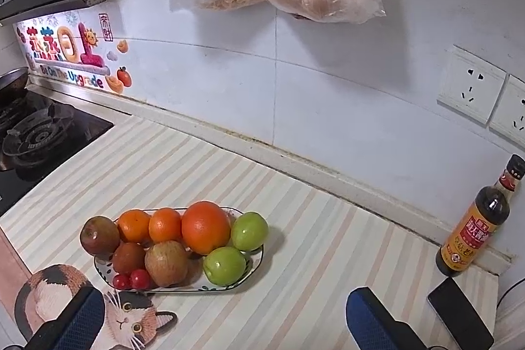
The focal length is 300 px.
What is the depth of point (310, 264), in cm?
46.6
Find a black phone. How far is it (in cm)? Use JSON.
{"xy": [462, 318], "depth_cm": 35.4}
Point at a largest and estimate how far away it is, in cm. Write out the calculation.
Position in the image: (204, 227)
Endpoints: (193, 204), (216, 248)
Size in the image = sqrt((216 - 193)^2 + (248 - 204)^2) = 50 px
Actual size ≈ 7.6 cm
Depth = focal length * actual size / size in the image = 300 * 7.6 / 50 = 45.6 cm
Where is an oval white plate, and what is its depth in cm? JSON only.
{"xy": [226, 289], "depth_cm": 41.5}
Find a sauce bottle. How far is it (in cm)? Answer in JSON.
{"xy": [481, 220], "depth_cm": 32.0}
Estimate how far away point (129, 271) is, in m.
0.43
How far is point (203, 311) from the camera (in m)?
0.42
